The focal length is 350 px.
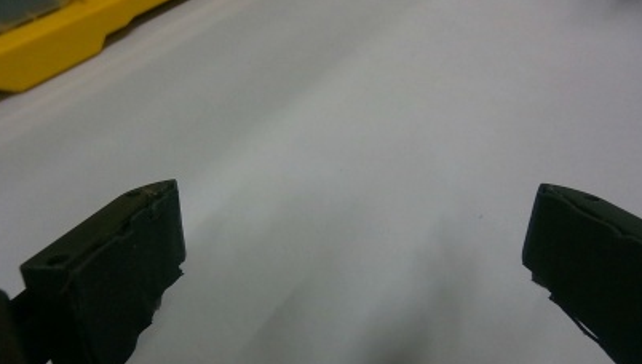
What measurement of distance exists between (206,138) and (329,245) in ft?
0.277

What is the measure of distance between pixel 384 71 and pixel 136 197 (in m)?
0.169

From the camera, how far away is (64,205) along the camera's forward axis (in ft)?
0.496

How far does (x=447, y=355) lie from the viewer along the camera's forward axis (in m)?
0.121

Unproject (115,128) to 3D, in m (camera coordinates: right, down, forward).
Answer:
(-0.106, -0.028, 0.178)

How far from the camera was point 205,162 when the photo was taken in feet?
0.547

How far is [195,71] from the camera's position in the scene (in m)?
0.205

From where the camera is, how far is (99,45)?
0.694ft

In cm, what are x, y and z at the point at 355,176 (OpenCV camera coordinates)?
(1.6, -0.3, 16.4)

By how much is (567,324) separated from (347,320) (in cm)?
8.3

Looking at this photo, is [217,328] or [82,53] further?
[82,53]

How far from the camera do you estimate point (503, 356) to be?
122 mm

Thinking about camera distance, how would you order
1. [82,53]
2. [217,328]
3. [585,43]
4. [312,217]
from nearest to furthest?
1. [217,328]
2. [312,217]
3. [82,53]
4. [585,43]

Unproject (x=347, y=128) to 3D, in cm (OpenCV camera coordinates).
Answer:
(1.4, -2.8, 18.2)

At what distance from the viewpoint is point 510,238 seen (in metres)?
0.148

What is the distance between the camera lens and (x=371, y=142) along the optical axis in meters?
0.177

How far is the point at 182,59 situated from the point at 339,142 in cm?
11.4

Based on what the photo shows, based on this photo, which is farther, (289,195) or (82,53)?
(82,53)

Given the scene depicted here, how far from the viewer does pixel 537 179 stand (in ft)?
0.546

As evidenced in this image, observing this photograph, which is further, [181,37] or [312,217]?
[181,37]

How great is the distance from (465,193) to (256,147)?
10.2 centimetres

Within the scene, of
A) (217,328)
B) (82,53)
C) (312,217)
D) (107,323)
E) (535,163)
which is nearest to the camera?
(107,323)

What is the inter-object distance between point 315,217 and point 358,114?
6.8 centimetres
